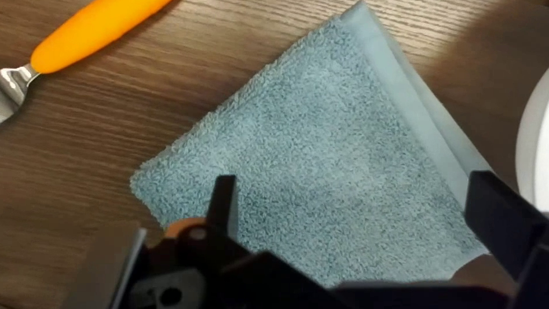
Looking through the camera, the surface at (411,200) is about 25.8 cm away.
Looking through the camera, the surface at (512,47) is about 27.1 cm away.
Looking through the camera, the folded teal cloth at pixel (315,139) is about 24.7 cm away.
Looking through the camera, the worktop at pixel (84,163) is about 25.1 cm away.
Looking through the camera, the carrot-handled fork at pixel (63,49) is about 22.4 cm away.
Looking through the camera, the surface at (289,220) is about 25.7 cm away.
